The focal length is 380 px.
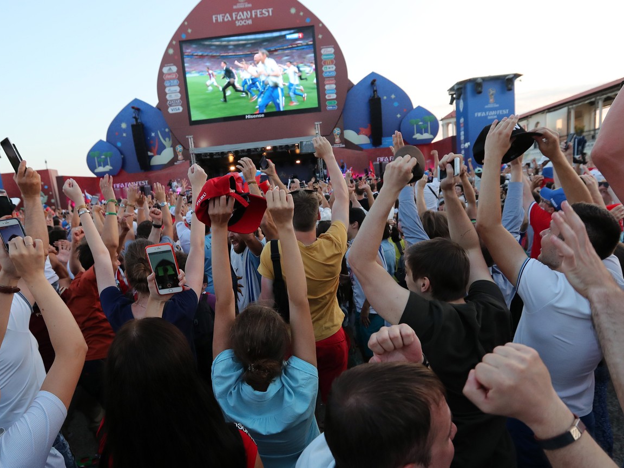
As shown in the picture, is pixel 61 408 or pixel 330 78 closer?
pixel 61 408

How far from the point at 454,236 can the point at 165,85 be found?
68.5 feet

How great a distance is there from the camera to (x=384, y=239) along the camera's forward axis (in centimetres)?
360

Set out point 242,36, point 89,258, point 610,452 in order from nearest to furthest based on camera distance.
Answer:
point 610,452 < point 89,258 < point 242,36

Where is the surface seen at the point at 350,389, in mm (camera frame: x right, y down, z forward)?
(94, 377, 922)

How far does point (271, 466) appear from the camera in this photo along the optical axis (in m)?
1.61

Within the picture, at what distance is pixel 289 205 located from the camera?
5.70 feet

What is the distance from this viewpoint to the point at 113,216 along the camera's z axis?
2880mm

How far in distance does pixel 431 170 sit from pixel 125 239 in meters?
13.3

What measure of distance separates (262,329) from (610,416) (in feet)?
9.71

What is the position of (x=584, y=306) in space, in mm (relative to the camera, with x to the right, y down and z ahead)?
(1080, 288, 1486)

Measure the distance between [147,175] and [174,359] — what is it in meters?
20.1

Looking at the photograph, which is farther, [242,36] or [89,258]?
[242,36]

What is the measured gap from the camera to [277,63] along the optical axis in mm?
19611

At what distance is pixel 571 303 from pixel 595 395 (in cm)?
117

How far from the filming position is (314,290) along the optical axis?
8.17ft

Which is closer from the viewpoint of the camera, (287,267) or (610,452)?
(287,267)

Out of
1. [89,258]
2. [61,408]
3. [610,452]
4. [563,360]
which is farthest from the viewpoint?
[89,258]

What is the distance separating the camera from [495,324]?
1.47 metres

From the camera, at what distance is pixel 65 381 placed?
4.44 ft

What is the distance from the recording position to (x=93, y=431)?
2.98 metres

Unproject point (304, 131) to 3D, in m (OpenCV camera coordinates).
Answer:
(-0.39, -5.44, 20.19)

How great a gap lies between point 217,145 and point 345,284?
18.3m
